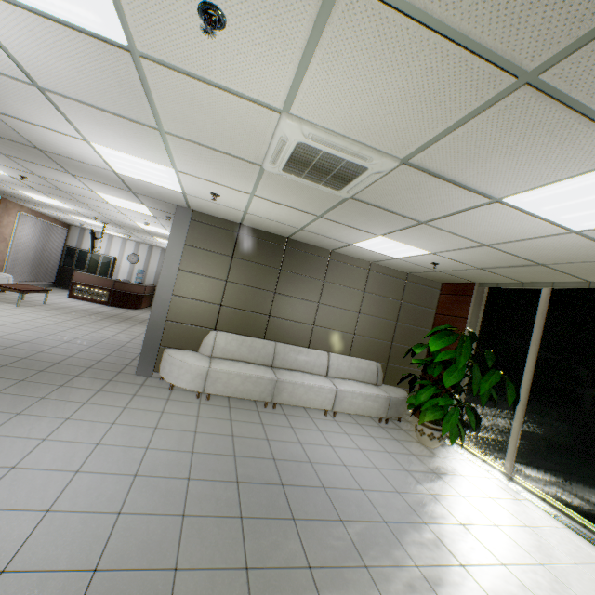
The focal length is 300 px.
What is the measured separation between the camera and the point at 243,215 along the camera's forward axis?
5309mm

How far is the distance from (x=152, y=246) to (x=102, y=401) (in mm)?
14021

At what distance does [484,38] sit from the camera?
4.25ft

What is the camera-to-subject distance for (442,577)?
253cm

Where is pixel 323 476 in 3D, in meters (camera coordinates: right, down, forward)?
(0.32, 2.19, 3.64)

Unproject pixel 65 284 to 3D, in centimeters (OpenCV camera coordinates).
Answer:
(-1171, -68, 1502)

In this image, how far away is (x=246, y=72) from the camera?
183 centimetres

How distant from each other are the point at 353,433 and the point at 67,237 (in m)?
17.4

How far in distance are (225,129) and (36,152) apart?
3.86m

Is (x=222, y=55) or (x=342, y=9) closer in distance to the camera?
(x=342, y=9)

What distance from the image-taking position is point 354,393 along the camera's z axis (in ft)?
19.1

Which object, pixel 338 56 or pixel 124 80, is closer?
pixel 338 56

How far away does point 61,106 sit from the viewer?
9.23 ft

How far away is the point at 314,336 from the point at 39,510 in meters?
4.90

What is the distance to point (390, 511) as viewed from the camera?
10.7 feet

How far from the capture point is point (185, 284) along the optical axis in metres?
5.76

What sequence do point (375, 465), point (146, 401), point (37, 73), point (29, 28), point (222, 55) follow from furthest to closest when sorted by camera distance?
point (146, 401), point (375, 465), point (37, 73), point (29, 28), point (222, 55)

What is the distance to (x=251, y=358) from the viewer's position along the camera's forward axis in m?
5.89

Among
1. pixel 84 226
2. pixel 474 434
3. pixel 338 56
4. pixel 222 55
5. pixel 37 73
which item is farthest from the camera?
pixel 84 226

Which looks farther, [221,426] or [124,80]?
[221,426]

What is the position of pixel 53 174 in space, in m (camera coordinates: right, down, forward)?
(-4.52, -2.28, 5.51)

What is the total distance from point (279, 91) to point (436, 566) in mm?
4013

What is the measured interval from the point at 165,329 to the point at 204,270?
136cm
